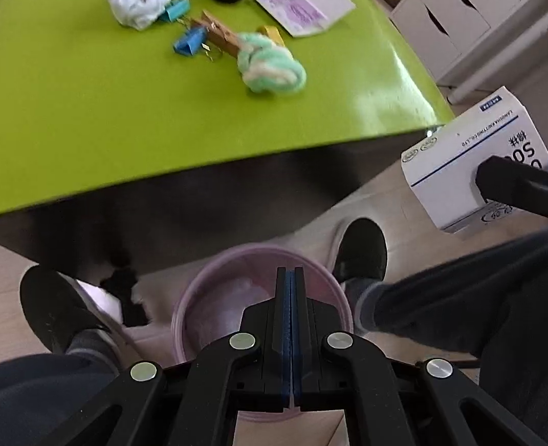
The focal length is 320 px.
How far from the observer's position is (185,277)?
0.522 meters

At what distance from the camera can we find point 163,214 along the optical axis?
9.31 inches

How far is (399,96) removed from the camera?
25.3 centimetres

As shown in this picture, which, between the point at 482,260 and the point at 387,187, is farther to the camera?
the point at 387,187

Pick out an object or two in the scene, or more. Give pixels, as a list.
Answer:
- bin [204, 295]

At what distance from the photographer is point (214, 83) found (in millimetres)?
194

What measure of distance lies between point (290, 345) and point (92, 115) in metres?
0.171

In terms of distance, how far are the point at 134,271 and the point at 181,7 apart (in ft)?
1.226

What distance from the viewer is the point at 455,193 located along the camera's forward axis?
0.122m

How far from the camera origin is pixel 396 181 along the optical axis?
73.5 centimetres

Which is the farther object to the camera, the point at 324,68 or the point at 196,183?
the point at 324,68

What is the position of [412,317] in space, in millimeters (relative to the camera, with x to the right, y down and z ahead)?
(165, 116, 343)

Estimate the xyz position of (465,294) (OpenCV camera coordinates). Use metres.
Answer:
(0.192, 0.075, 0.271)

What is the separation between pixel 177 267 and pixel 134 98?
38.8 cm

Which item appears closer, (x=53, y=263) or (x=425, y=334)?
(x=53, y=263)

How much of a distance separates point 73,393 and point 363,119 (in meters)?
0.307

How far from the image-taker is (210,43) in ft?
0.662

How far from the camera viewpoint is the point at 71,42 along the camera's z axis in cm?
16.7
